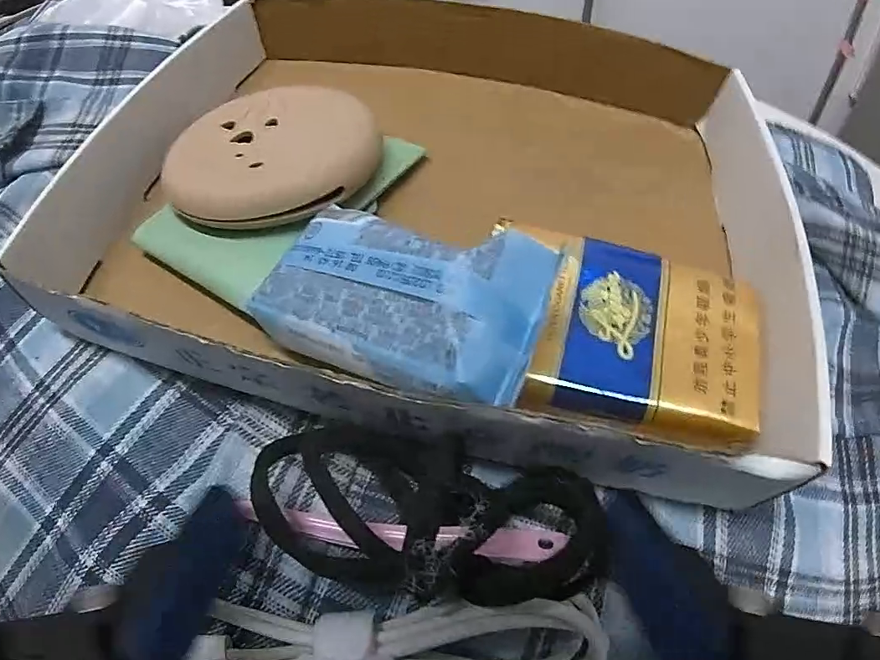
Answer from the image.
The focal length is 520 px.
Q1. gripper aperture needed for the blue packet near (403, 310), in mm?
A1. around 35 millimetres

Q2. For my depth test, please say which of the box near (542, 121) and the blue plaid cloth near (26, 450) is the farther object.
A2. the box

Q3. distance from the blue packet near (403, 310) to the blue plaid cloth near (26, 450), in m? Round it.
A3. around 0.14 metres

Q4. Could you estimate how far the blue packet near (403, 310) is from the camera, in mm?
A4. around 109 millimetres

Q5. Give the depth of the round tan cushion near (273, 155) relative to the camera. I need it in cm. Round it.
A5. around 16 centimetres

